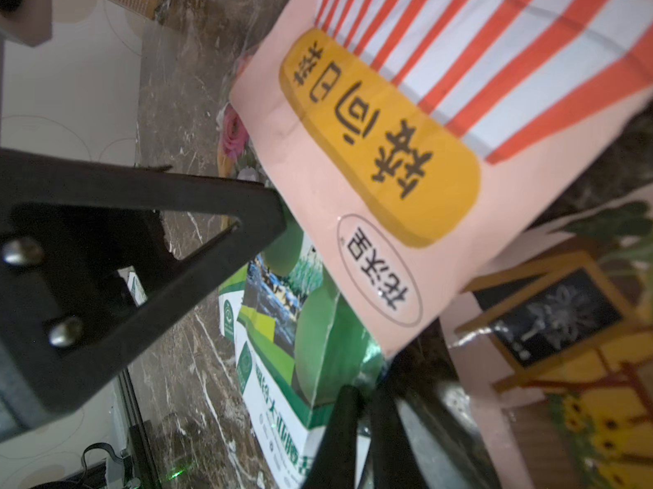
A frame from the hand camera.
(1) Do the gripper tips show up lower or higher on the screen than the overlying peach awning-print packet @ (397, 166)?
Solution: Lower.
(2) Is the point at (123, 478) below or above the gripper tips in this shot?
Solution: Below.
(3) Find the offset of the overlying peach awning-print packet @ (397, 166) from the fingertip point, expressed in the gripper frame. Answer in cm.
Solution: 0.8 centimeters right, then 7.1 centimeters up, then 1.0 centimeters forward.
